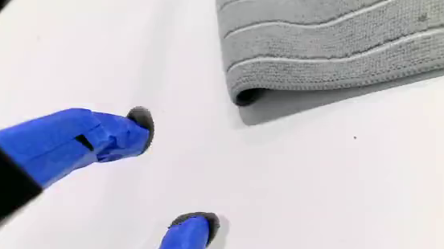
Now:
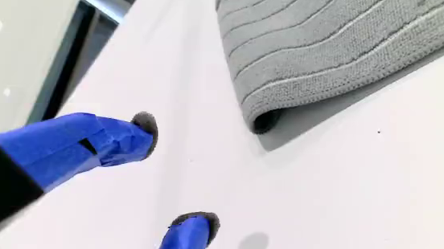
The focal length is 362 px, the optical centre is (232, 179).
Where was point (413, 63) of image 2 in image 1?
[401, 79]
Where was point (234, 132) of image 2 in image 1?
[216, 96]
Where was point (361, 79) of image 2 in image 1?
[350, 80]
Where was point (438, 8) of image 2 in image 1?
[436, 29]
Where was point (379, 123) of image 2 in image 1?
[356, 128]
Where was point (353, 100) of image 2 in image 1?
[338, 97]
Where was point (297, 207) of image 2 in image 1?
[265, 189]
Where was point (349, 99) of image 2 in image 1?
[334, 95]
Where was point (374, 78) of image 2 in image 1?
[362, 82]
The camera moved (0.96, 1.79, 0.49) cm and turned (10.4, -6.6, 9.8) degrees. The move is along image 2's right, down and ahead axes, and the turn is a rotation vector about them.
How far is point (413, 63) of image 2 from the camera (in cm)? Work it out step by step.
Match in image 1: (401, 79)
Lens distortion: small
With the camera's turn undone = (401, 79) rotated by (-10.4, 6.6, -9.8) degrees = (432, 112)
Disparity in y = 112 - 63 = 49 px
Pixels from centre = 112 - 179 = -67 px
Depth = (focal length * move down - pixels from centre * move ahead) / disparity = (362 * 1.79 - (-67) * 0.49) / 49 = (647.98 - (-32.83)) / 49 = 680.81 / 49 = 13.9 cm
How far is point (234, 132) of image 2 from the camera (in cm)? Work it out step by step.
Match in image 1: (216, 96)
Lens distortion: small
With the camera's turn undone = (216, 96) rotated by (-10.4, 6.6, -9.8) degrees = (250, 163)
Disparity in y = 163 - 132 = 31 px
Pixels from centre = 163 - 179 = -16 px
Depth = (focal length * move down - pixels from centre * move ahead) / disparity = (362 * 1.79 - (-16) * 0.49) / 31 = (647.98 - (-7.84)) / 31 = 655.82 / 31 = 21.2 cm
